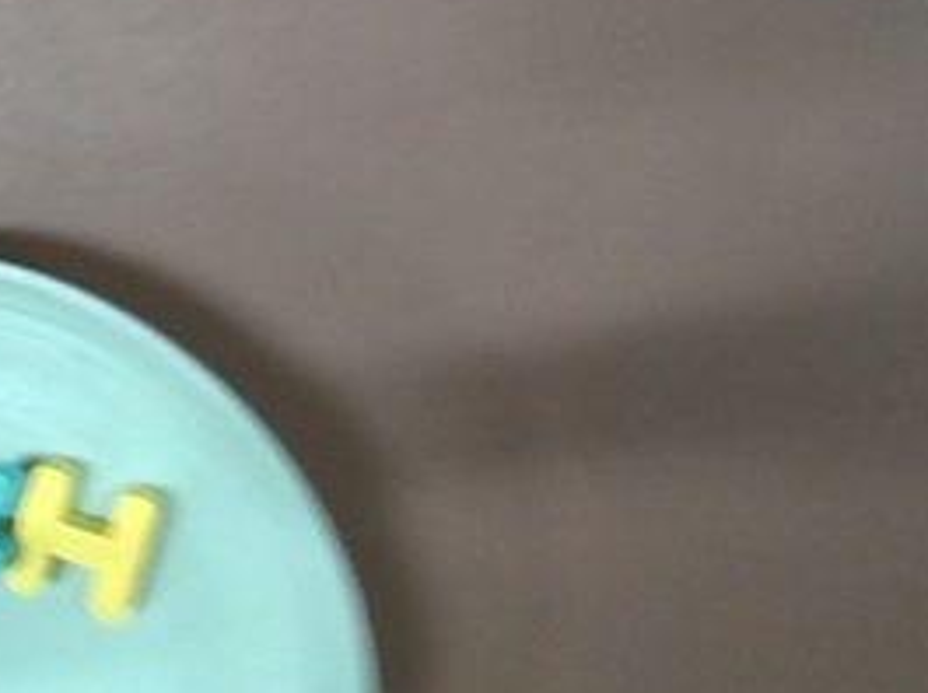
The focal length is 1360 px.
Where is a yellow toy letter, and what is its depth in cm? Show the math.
Location: (57, 537)
Opposite edges: (16, 519), (150, 561)
Apparent span = √((150 − 16)² + (561 − 519)²) = 140 px
True span ≈ 3.2 cm
Distance from the camera = focal length × true span ÷ apparent span = 1360 × 3.2 ÷ 140 = 31.1 cm
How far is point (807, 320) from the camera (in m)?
0.29
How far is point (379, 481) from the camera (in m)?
0.30
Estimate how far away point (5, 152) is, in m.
0.30
